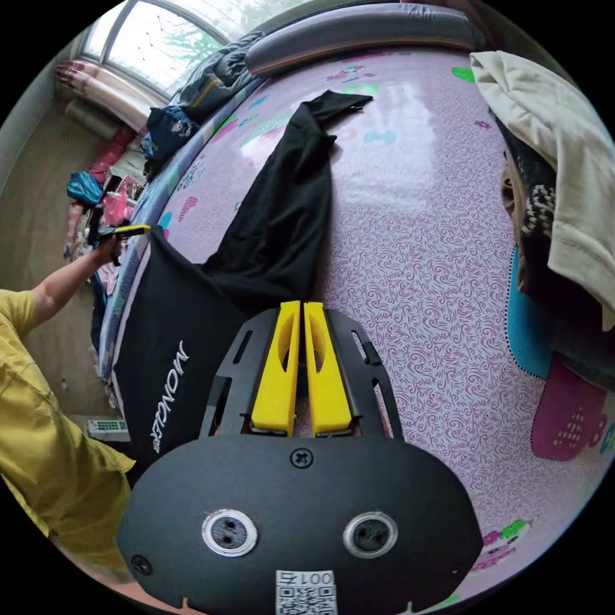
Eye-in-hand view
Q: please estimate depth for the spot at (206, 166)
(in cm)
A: About 51.4 cm
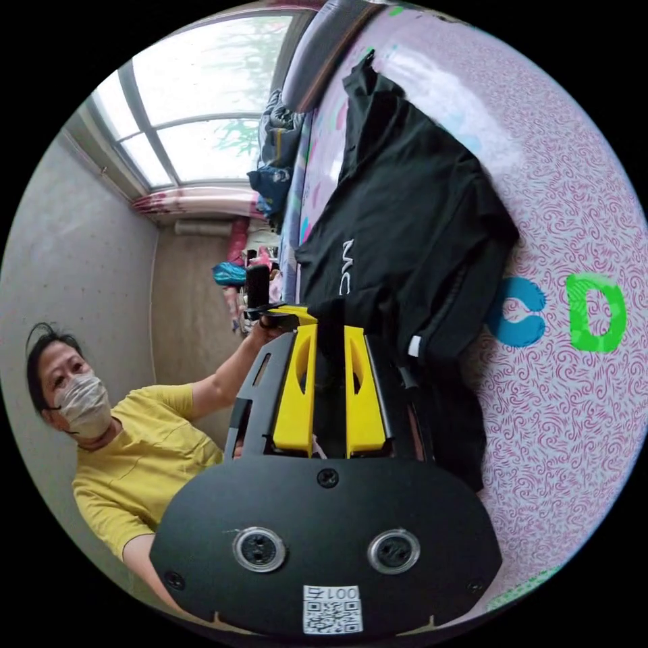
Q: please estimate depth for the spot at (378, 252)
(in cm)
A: About 22.1 cm
